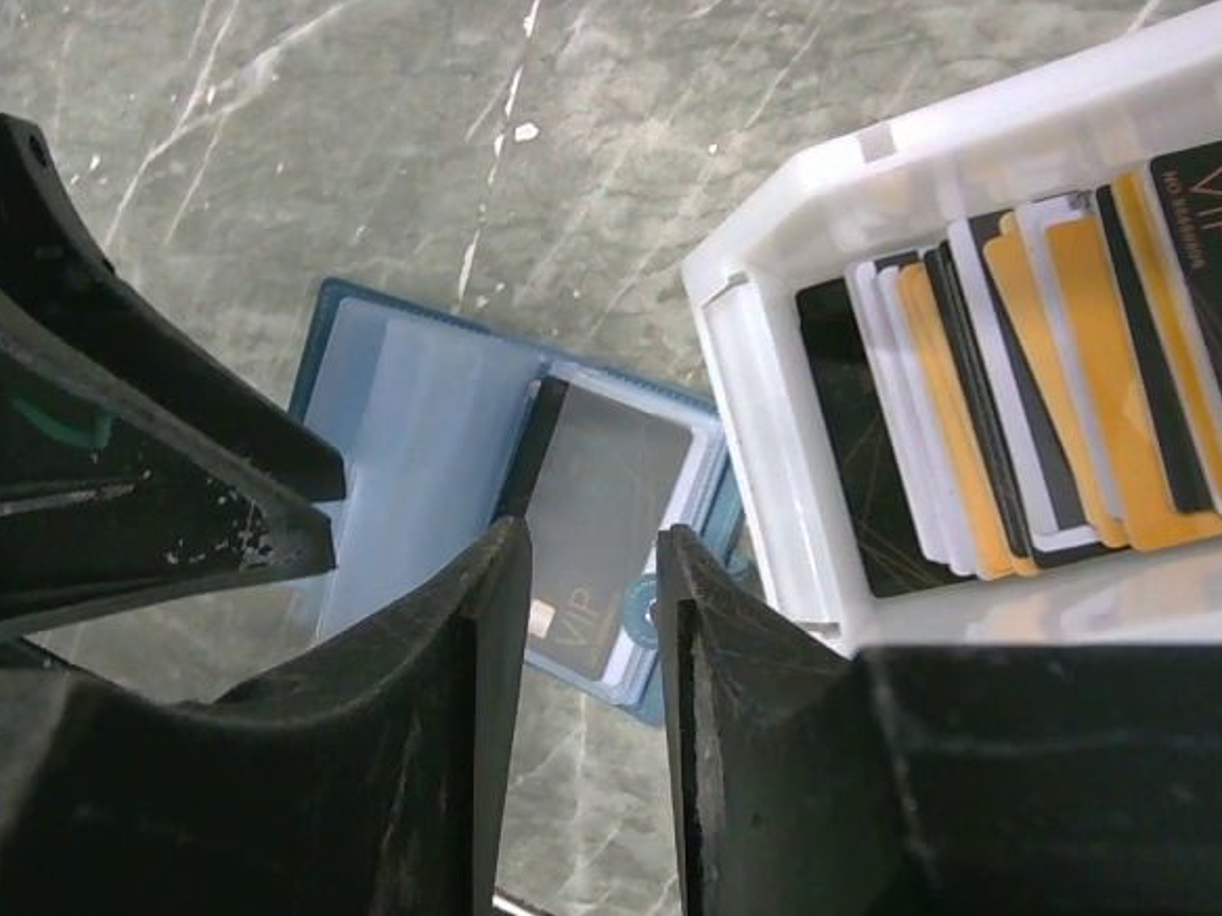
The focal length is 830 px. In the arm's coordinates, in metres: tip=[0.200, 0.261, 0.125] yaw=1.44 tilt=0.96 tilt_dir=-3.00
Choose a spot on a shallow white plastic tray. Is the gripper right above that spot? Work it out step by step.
Shallow white plastic tray: pixel (1191, 80)
Spot straight below the gripper: (743, 504)
Error right in the picture ≈ 0.104 m
Error up in the picture ≈ 0.087 m
Picture right, in the arm's axes = (cos(yaw), sin(yaw)) = (cos(1.44), sin(1.44)) = (0.130, 0.991)
Picture up, in the arm's axes = (-sin(yaw), cos(yaw)) = (-0.991, 0.130)
Move = error right × picture right + error up × picture up = 0.104 × (0.130, 0.991) + 0.087 × (-0.991, 0.130) = (-0.073, 0.114) m
Goal = tip + move = (0.200, 0.261) + (-0.073, 0.114) = (0.127, 0.375) m
Length of the move = √((-0.073)² + 0.114²) = 0.135 m
Lined up (within 0.02 m)? 0.135 ≥ 0.02, so no
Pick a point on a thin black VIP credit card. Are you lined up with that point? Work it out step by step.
Thin black VIP credit card: pixel (596, 468)
Spot straight below the gripper: (743, 504)
Error right in the picture ≈ -0.049 m
Error up in the picture ≈ 0.011 m
Picture right, in the arm's axes = (cos(yaw), sin(yaw)) = (cos(1.44), sin(1.44)) = (0.130, 0.991)
Picture up, in the arm's axes = (-sin(yaw), cos(yaw)) = (-0.991, 0.130)
Move = error right × picture right + error up × picture up = -0.049 × (0.130, 0.991) + 0.011 × (-0.991, 0.130) = (-0.017, -0.047) m
Goal = tip + move = (0.200, 0.261) + (-0.017, -0.047) = (0.183, 0.214) m
Length of the move = √((-0.017)² + (-0.047)²) = 0.050 m
Lined up (within 0.02 m)? 0.050 ≥ 0.02, so no
